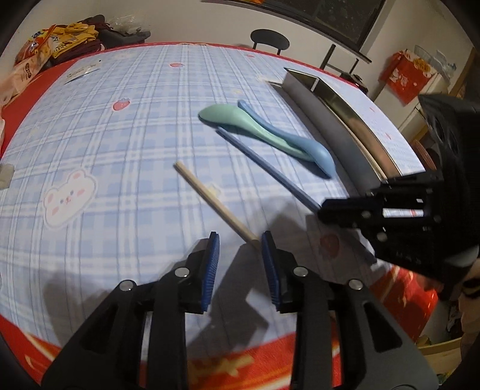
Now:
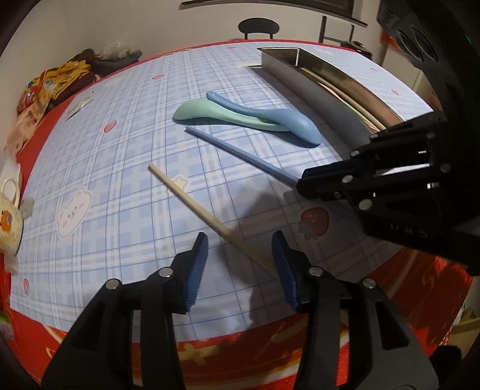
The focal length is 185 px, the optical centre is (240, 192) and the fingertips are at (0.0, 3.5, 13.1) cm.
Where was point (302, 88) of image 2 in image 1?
[321, 120]
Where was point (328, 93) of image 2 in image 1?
[345, 131]
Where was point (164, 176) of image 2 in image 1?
[196, 180]
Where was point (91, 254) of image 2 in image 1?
[96, 257]
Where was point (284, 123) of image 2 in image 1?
[309, 151]
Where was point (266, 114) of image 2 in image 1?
[294, 139]
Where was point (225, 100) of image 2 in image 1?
[255, 114]
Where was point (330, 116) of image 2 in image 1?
[342, 152]
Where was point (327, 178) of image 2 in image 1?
[347, 210]
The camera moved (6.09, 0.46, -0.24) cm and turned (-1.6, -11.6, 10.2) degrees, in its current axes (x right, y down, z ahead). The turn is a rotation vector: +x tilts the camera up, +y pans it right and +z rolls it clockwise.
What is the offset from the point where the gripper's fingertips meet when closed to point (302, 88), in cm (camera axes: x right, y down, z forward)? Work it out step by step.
Same point in image 1: (321, 120)
Lens distortion: large, but it has little effect on this depth
With the camera's turn undone = (321, 120) rotated by (1.6, 11.6, -10.2) degrees = (355, 87)
Disparity in x = 355 - 302 = 53 px
Pixels from centre = 355 - 240 = 115 px
Depth = (focal length * move right - pixels from centre * move ahead) / disparity = (185 * 6.09 - 115 * (-0.24)) / 53 = (1126.65 - (-27.6)) / 53 = 1154.25 / 53 = 21.8 cm
Right of the camera ~ 8.7 cm
Down from the camera ~ -14.4 cm
Offset = (right, down, depth) - fingertips = (8.7, -14.4, 21.8) - (0.0, 3.5, 13.1) = (8.7, -17.9, 8.7) cm
Between the fingers? no
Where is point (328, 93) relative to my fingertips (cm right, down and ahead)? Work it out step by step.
Same point in image 1: (345, 131)
Lens distortion: too large to triangulate
Depth ~ 16.7 cm
Right of the camera ~ 9.8 cm
Down from the camera ~ -11.0 cm
Offset = (right, down, depth) - fingertips = (9.8, -11.0, 16.7) - (0.0, 3.5, 13.1) = (9.8, -14.5, 3.6) cm
Between the fingers? no
